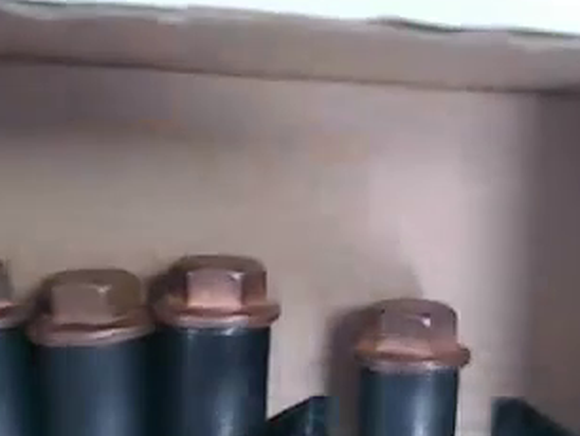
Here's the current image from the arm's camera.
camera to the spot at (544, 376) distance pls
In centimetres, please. Approximately 15.7cm.
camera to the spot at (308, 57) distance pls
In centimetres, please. Approximately 13.2cm.
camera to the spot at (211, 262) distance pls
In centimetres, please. Approximately 14.5cm.
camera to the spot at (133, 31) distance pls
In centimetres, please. Approximately 11.9cm.
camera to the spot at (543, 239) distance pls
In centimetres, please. Approximately 15.5cm.
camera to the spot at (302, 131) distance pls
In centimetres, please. Approximately 15.3cm.
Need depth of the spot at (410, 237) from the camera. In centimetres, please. 15.5cm or so.
